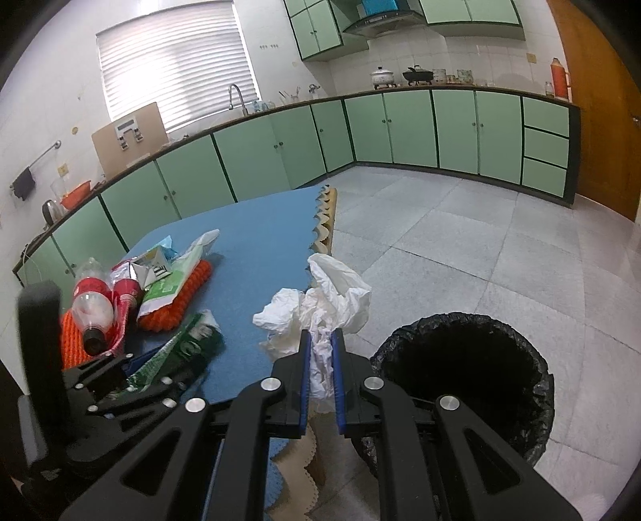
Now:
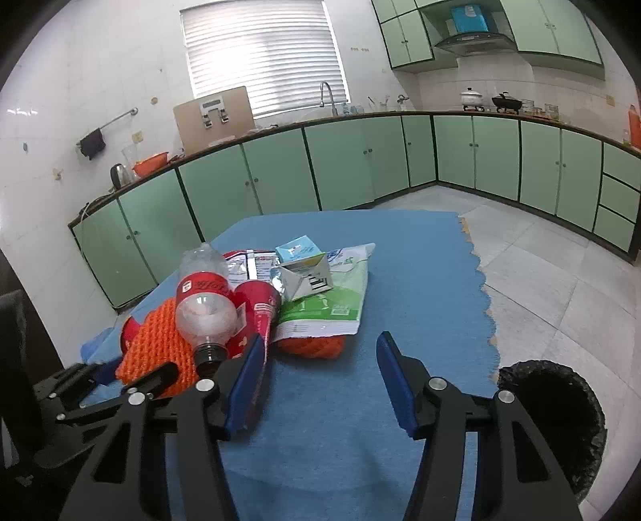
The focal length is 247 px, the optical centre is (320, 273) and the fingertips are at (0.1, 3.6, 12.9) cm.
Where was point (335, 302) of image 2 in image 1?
[168, 283]
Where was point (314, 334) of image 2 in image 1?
[151, 309]
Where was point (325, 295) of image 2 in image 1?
[165, 279]
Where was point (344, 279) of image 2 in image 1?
[182, 264]
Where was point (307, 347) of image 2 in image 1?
[152, 322]
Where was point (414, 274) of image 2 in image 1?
[257, 249]
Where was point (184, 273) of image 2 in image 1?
[76, 283]
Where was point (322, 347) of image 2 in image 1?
[159, 320]
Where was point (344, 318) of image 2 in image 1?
[168, 293]
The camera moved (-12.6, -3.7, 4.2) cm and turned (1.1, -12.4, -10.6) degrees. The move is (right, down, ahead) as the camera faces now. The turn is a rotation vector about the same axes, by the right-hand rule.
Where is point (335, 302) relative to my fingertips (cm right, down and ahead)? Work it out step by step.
In image 1: (168, 283)
Lens distortion: too large to triangulate
Estimated depth ≈ 22.1 cm
Right of the camera = (x − centre x) × depth ÷ focal length = (335 − 320) × 22.1 ÷ 247 = 1.3 cm
Down from the camera = (y − centre y) × depth ÷ focal length = (302 − 273) × 22.1 ÷ 247 = 2.6 cm
Offset = (right, down, depth) − fingertips = (1.3, 2.6, 22.1) − (0.1, 3.6, 12.9) = (1.2, -1.0, 9.2) cm
Would the fingertips close on that exact spot? no
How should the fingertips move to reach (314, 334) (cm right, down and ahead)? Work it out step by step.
In image 1: (151, 309)
Lens distortion: too large to triangulate
Estimated depth ≈ 20.4 cm
Right of the camera = (x − centre x) × depth ÷ focal length = (314 − 320) × 20.4 ÷ 247 = -0.5 cm
Down from the camera = (y − centre y) × depth ÷ focal length = (334 − 273) × 20.4 ÷ 247 = 5.0 cm
Offset = (right, down, depth) − fingertips = (-0.5, 5.0, 20.4) − (0.1, 3.6, 12.9) = (-0.6, 1.4, 7.5) cm
Would the fingertips close on that exact spot? no
